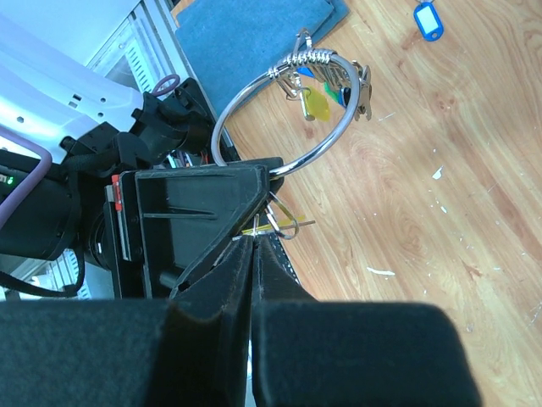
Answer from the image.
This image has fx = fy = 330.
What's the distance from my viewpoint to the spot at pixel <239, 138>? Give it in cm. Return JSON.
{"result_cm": 52}
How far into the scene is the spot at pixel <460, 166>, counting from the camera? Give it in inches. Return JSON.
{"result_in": 15}
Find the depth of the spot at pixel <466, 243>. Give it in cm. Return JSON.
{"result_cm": 37}
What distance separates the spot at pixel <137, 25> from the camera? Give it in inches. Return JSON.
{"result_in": 25}
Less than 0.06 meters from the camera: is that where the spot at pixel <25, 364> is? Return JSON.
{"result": true}
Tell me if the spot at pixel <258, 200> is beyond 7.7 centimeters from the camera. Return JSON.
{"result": true}
